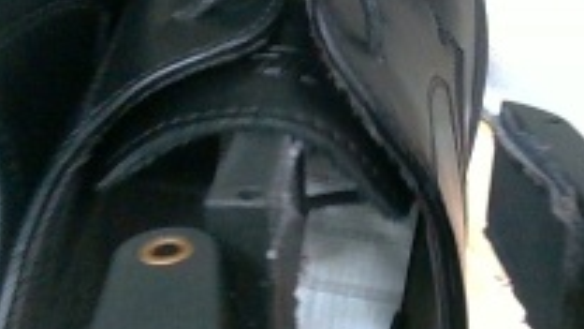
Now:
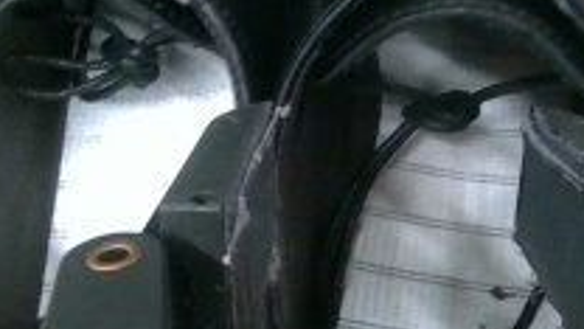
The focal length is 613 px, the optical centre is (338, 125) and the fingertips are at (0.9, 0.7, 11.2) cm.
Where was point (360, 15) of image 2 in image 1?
[136, 119]
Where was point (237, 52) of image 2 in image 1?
out of view
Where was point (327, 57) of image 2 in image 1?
[101, 162]
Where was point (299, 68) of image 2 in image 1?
[59, 175]
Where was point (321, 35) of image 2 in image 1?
[86, 140]
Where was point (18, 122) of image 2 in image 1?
out of view
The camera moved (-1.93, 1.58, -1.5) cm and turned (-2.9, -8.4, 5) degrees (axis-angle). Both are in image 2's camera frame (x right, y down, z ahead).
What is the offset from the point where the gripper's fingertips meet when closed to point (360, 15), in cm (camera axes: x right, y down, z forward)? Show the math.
Same point in image 1: (136, 119)
Lens distortion: small
With the camera's turn undone = (136, 119) rotated by (2.9, 8.4, -5) degrees = (230, 102)
Parallax in x = 230 − 360 = -130 px
Pixels from centre = 230 − 338 = -108 px
Depth = (focal length × move right − pixels from centre × move ahead) ÷ parallax = (613 × (-1.93) − (-108) × (-1.5)) ÷ (-130) = (-1183.09 − 162) ÷ (-130) = -1345.09 ÷ (-130) = 10.3 cm
Right of the camera = (x − centre x) × depth ÷ focal length = (360 − 338) × 10.3 ÷ 613 = 0.4 cm
Down from the camera = (y − centre y) × depth ÷ focal length = (15 − 125) × 10.3 ÷ 613 = -1.8 cm
From the fingertips = (right, down, depth) − fingertips = (0.4, -1.8, 10.3) − (0.9, 0.7, 11.2) = (-0.5, -2.5, -0.9) cm
Would closing now pinch that exact spot? no
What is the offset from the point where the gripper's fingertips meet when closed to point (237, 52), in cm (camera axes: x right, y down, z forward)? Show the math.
Same point in image 1: out of view, so can't triangulate
Estimated depth ≈ 11.2 cm
Right of the camera = (x − centre x) × depth ÷ focal length = (237 − 338) × 11.2 ÷ 613 = -1.8 cm
Down from the camera = (y − centre y) × depth ÷ focal length = (52 − 125) × 11.2 ÷ 613 = -1.3 cm
From the fingertips = (right, down, depth) − fingertips = (-1.8, -1.3, 11.2) − (0.9, 0.7, 11.2) = (-2.7, -2.0, 0.0) cm
Would closing now pinch that exact spot? no
